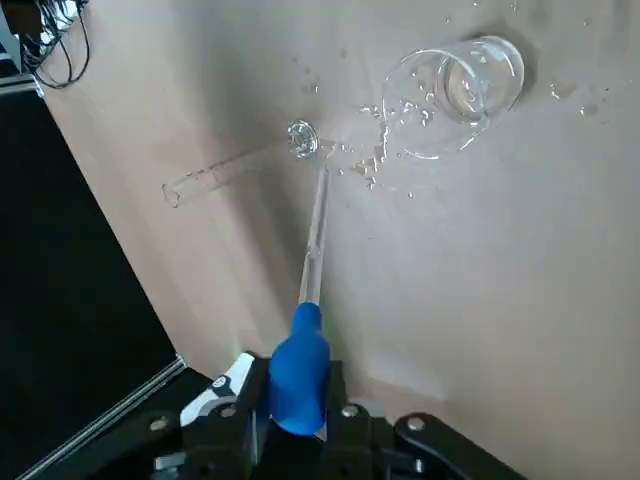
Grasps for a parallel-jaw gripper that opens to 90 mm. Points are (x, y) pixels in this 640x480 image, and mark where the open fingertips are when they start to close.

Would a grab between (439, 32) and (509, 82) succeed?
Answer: Yes

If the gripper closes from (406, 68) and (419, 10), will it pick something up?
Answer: No

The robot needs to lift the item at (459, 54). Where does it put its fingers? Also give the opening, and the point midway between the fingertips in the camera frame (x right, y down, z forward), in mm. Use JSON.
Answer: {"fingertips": [[457, 66], [475, 35]], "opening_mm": 27, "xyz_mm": [121, -159, 321]}

